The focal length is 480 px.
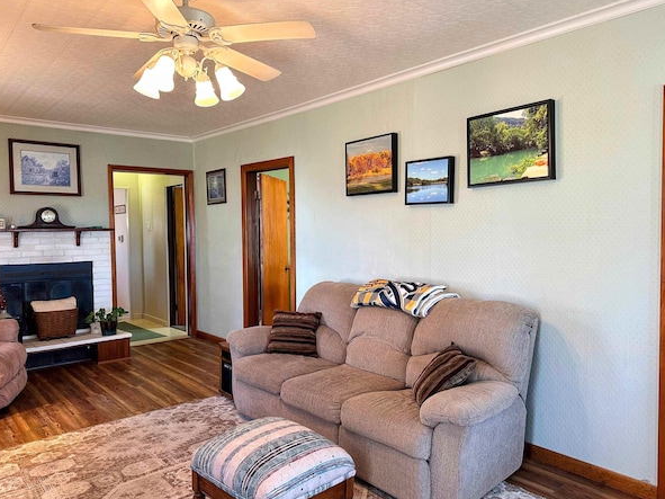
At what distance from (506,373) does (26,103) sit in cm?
448

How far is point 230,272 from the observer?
571 centimetres

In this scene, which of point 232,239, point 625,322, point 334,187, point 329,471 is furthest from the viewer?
point 232,239

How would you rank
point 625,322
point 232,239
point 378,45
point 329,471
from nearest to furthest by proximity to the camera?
point 329,471
point 625,322
point 378,45
point 232,239

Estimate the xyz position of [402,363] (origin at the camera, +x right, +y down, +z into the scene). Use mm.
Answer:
(442, 720, 3071)

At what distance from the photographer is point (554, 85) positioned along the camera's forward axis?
2.81 m

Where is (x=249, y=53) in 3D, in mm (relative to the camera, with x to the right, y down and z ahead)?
(-534, -1256, 3098)

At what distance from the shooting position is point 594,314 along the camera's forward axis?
267 cm

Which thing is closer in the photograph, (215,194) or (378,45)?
(378,45)

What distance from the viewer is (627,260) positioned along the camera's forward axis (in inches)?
100

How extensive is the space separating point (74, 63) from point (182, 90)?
0.84 meters

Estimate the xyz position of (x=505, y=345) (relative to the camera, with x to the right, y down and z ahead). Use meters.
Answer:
(0.94, 0.52, 2.63)

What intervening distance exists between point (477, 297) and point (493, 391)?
929 millimetres

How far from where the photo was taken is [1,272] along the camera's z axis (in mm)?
4853

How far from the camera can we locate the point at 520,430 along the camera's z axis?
2702 mm

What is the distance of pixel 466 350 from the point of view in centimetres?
278

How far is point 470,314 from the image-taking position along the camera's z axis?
2.83m

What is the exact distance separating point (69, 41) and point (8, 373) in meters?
2.49

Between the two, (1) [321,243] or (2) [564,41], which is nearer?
(2) [564,41]

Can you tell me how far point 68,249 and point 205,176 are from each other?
176cm

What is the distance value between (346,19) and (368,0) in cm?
24

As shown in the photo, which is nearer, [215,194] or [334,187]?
[334,187]

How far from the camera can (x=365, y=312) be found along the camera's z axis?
347 cm
